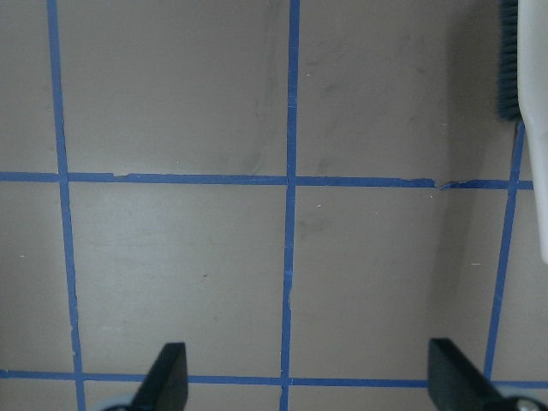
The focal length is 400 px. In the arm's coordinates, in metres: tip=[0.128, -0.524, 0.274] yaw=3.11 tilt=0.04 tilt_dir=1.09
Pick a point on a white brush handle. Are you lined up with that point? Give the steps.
White brush handle: pixel (533, 128)
Where the gripper would land: (291, 226)
Error right in the picture: about 0.220 m
Error up in the picture: about 0.101 m
Picture right, in the arm's axes = (cos(yaw), sin(yaw)) = (cos(3.11), sin(3.11)) = (-1.000, 0.032)
Picture up, in the arm's axes = (-sin(yaw), cos(yaw)) = (-0.032, -1.000)
Move = error right * picture right + error up * picture up = 0.220 * (-1.000, 0.032) + 0.101 * (-0.032, -1.000) = (-0.223, -0.094) m
Goal = tip + move = (0.128, -0.524) + (-0.223, -0.094) = (-0.095, -0.618) m
Distance to move = sqrt((-0.223)^2 + (-0.094)^2) = 0.242 m
Lined up (within 0.02 m)? 0.242 >= 0.02, so no
